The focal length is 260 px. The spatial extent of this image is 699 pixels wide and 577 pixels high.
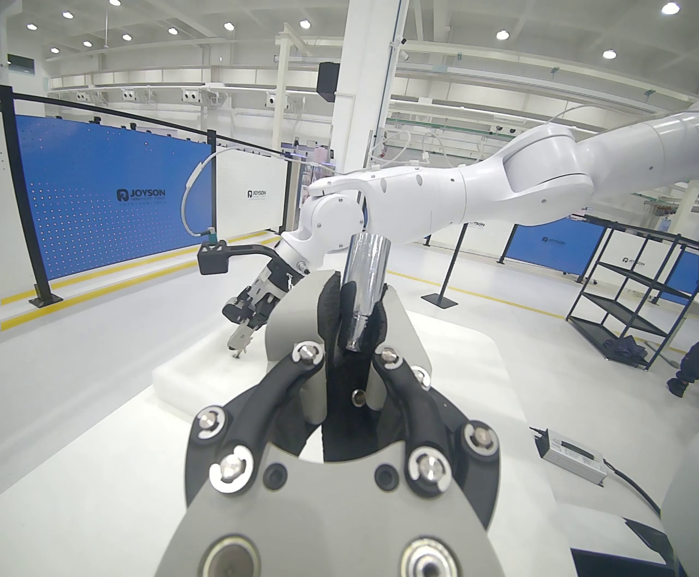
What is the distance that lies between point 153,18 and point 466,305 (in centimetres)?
680.7

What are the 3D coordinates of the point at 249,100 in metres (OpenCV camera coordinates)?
(-1.773, -4.018, 5.288)

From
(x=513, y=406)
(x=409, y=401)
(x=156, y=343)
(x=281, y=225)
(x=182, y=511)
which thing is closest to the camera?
(x=409, y=401)

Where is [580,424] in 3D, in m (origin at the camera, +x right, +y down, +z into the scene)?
(1.350, 0.718, 1.330)

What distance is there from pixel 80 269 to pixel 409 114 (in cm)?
600.9

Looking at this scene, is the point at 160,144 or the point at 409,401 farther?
the point at 160,144

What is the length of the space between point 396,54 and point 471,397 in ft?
18.223

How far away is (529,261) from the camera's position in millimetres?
4684

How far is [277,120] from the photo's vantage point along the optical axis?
512.6 cm

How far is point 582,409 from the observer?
1.445 m

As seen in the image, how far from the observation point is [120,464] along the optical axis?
28.2cm

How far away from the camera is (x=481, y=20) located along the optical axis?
12.651 feet

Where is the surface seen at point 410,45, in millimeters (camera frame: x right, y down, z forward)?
(1359, -4416, 4402)

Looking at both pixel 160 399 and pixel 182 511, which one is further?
pixel 160 399

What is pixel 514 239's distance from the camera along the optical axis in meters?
4.658

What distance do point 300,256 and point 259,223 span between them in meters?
3.406

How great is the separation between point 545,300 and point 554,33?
432.0 centimetres

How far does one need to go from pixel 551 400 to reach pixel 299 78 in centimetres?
669.0

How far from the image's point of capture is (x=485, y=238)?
4872 mm

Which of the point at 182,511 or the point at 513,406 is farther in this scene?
the point at 513,406

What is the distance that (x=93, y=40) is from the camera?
445.7 cm

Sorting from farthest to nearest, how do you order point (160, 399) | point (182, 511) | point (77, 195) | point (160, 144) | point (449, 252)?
point (449, 252)
point (160, 144)
point (77, 195)
point (160, 399)
point (182, 511)

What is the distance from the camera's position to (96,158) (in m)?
1.572
